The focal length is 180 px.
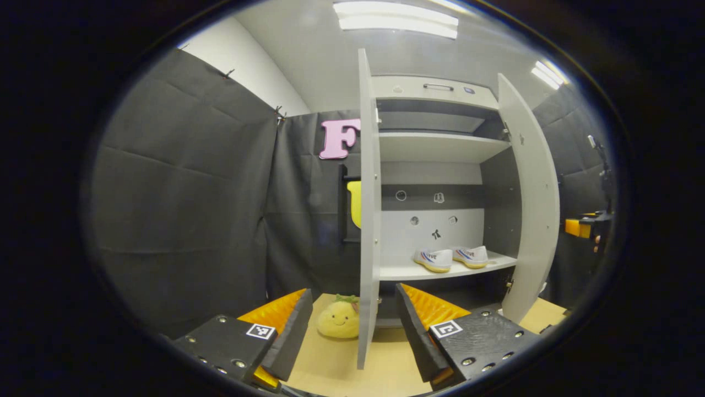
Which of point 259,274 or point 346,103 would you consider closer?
point 259,274

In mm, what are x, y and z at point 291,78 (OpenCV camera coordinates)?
(-915, -2119, 1969)

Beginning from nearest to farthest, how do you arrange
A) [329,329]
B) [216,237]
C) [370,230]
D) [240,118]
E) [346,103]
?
1. [370,230]
2. [329,329]
3. [216,237]
4. [240,118]
5. [346,103]

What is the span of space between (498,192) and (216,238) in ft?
4.230

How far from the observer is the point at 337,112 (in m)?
1.259

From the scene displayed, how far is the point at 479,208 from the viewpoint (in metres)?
0.671

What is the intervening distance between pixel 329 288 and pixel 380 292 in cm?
55.3

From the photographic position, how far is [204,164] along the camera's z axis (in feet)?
1.979

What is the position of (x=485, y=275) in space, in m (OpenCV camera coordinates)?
(0.585, 0.372, 0.537)

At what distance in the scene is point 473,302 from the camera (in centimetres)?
42.5

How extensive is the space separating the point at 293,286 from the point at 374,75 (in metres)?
1.438

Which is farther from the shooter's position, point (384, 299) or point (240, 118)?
point (240, 118)

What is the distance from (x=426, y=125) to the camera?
68.8 cm

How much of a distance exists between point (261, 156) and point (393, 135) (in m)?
0.926

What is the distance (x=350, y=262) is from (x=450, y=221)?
670 millimetres

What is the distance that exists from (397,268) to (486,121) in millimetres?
788

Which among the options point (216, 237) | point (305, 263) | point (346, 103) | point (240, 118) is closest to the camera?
point (216, 237)

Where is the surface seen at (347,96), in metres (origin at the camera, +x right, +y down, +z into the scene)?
(-0.062, -1.998, 2.536)

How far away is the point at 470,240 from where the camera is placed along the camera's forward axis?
26.17 inches

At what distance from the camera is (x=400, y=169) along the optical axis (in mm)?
752

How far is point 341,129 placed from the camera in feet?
3.972

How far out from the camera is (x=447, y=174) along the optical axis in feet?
2.339

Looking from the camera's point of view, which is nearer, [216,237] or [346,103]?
[216,237]
